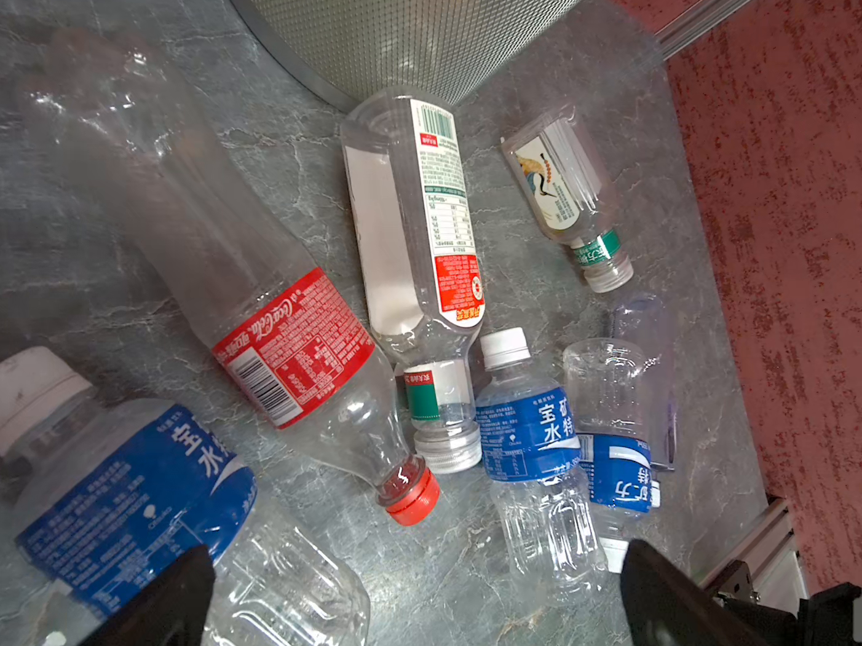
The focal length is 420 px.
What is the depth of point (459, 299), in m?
0.235
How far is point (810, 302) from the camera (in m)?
0.600
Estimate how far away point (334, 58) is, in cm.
25.1
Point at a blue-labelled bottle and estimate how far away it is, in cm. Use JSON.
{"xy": [525, 418], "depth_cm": 25.7}
